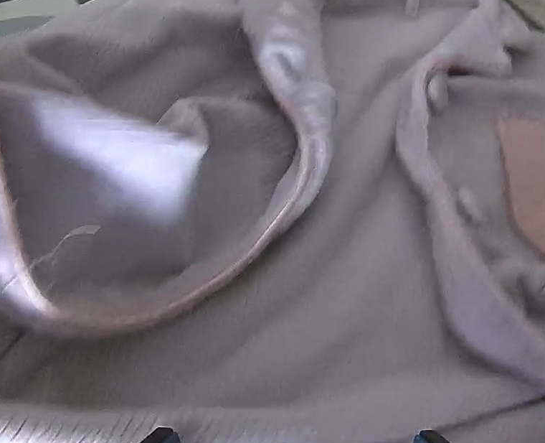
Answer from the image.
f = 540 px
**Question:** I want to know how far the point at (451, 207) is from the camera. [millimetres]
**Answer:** Depth: 242 millimetres.

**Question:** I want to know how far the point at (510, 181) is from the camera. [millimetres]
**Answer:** Depth: 279 millimetres.

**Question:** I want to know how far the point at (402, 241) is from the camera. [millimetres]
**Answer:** Depth: 248 millimetres.

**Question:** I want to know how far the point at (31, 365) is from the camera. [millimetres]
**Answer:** Depth: 183 millimetres.

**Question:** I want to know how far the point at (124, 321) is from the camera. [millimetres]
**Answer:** Depth: 186 millimetres.

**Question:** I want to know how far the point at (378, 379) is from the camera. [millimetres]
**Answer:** Depth: 200 millimetres.

